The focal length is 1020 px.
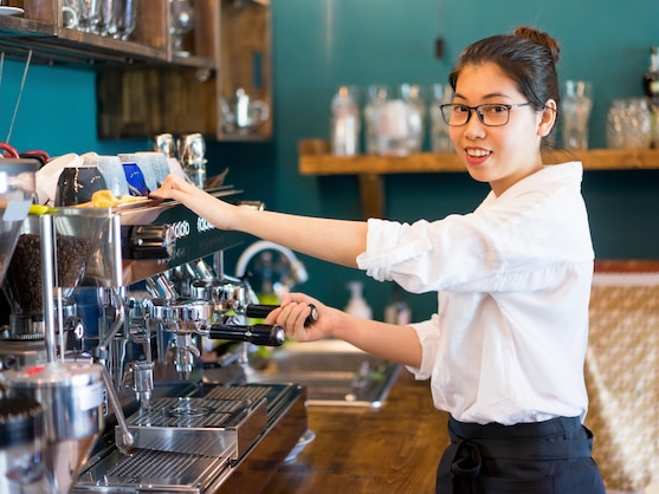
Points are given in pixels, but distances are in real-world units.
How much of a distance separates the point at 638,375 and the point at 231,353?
1134mm

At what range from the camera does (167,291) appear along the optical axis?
165 centimetres

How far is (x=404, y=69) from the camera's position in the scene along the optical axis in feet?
11.1

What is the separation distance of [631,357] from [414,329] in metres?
1.05

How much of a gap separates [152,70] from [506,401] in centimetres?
164

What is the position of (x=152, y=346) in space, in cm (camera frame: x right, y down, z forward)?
(-29, 16, 165)

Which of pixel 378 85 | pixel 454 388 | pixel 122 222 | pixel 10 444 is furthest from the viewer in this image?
pixel 378 85

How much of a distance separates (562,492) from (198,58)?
154 centimetres

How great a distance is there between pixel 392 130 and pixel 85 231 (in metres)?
2.00

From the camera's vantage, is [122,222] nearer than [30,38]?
Yes

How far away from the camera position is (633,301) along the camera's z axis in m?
2.75

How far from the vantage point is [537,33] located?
1813 mm

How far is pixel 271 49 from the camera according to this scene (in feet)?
11.3

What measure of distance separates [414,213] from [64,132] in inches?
51.2

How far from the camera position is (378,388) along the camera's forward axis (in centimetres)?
272

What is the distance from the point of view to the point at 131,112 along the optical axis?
9.35ft

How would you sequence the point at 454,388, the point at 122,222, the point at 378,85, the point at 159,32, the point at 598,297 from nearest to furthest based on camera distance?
the point at 122,222 < the point at 454,388 < the point at 159,32 < the point at 598,297 < the point at 378,85

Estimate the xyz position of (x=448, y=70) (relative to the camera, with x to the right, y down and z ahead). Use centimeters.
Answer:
(39, -58, 336)

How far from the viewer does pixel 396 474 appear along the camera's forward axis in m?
1.93

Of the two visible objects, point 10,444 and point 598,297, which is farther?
point 598,297

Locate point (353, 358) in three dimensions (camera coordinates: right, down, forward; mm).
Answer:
(73, 345, 3162)

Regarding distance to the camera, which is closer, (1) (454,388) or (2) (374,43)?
(1) (454,388)

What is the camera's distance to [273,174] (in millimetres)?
3556
